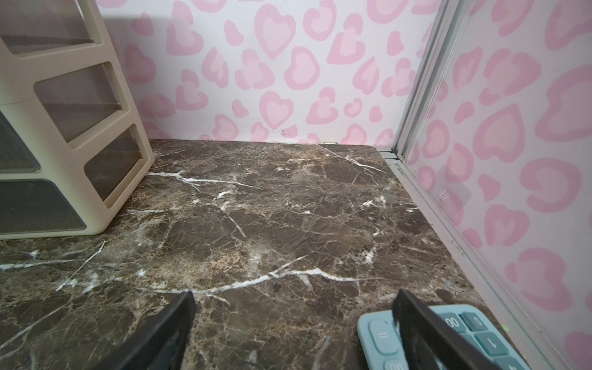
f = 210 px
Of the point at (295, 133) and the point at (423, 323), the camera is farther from the point at (295, 133).
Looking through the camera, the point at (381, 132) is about 50.6 cm away.
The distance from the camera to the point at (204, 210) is 28.8 cm.
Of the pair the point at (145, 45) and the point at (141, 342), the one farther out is the point at (145, 45).
